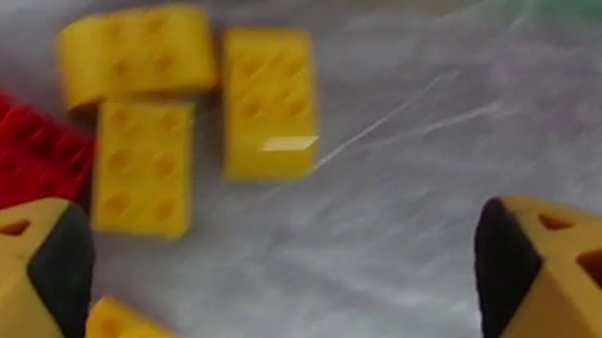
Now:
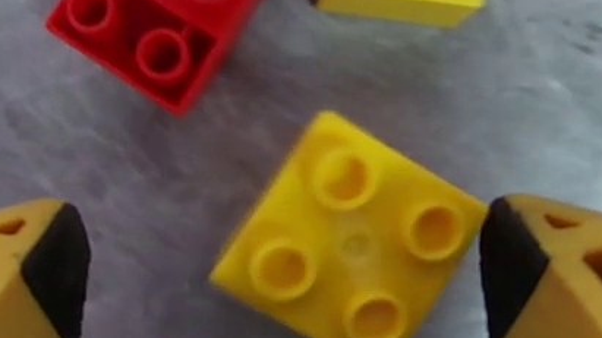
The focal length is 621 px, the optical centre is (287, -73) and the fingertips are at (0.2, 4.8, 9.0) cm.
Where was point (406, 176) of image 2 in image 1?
[144, 331]
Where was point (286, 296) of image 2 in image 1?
out of view
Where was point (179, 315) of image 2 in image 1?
out of view
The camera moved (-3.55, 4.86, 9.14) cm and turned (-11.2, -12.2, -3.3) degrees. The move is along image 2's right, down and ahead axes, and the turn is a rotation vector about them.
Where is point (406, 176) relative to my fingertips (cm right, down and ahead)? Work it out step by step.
Same point in image 1: (144, 331)
Lens distortion: too large to triangulate
Depth ~ 8.6 cm
Right of the camera ~ 1.8 cm
Down from the camera ~ 3.7 cm
Offset = (right, down, depth) - fingertips = (1.8, 3.7, 8.6) - (0.2, 4.8, 9.0) = (1.6, -1.1, -0.4) cm
If I closed now, would that point be between the fingertips? maybe
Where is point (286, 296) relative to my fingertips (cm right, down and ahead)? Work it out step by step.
Same point in image 1: out of view, so can't triangulate
Depth ~ 7.7 cm
Right of the camera ~ 0.0 cm
Down from the camera ~ 5.3 cm
Offset = (right, down, depth) - fingertips = (0.0, 5.3, 7.7) - (0.2, 4.8, 9.0) = (-0.2, 0.5, -1.3) cm
If I closed now, would that point be between the fingertips? yes
